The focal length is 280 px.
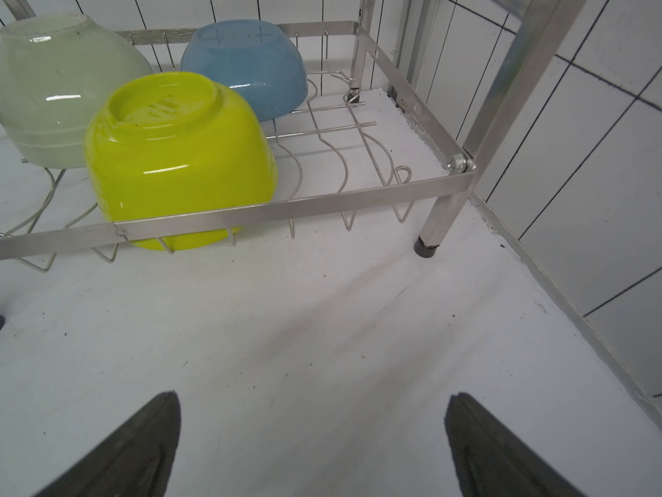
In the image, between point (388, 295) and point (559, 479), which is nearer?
point (559, 479)

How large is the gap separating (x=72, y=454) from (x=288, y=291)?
0.137 meters

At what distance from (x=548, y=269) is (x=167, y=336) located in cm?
31.6

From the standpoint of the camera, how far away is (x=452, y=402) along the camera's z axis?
95mm

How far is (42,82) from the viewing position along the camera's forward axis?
152 mm

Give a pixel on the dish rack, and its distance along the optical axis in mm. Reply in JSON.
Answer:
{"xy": [293, 208], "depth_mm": 139}

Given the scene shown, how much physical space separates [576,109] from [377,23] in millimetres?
260

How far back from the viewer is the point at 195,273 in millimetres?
200

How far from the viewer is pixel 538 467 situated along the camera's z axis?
66 millimetres

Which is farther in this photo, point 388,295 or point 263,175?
point 388,295

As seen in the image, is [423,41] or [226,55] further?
[423,41]

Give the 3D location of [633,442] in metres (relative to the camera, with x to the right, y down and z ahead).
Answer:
(0.160, 0.096, 0.156)

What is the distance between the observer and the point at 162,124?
0.129 m

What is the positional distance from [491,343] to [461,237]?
0.279ft

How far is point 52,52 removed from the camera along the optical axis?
0.154 metres

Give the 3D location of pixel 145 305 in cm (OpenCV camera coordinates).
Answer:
(-12.7, 3.6, 18.4)

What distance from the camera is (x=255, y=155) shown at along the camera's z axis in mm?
158

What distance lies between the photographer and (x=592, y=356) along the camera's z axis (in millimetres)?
185
